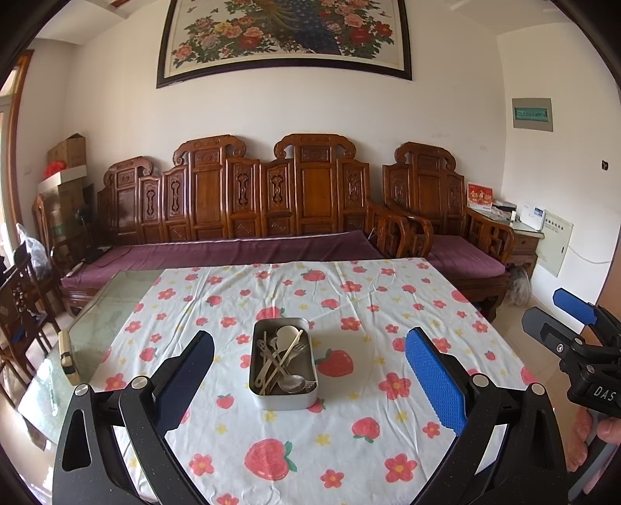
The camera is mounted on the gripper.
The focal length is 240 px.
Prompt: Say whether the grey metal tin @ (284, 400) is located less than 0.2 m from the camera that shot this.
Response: no

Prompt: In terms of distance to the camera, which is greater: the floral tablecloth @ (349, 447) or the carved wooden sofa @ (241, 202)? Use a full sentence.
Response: Of the floral tablecloth @ (349, 447) and the carved wooden sofa @ (241, 202), the camera is farther from the carved wooden sofa.

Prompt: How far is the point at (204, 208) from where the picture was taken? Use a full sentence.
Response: Seen from the camera, the point at (204, 208) lies at a depth of 140.6 cm.

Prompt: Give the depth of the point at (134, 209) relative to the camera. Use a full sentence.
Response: The range from the camera to the point at (134, 209) is 135.7 cm.

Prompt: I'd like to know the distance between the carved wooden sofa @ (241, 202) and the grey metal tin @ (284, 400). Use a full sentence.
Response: The distance from the carved wooden sofa @ (241, 202) to the grey metal tin @ (284, 400) is 128.8 cm.

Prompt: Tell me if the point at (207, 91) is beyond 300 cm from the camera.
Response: no

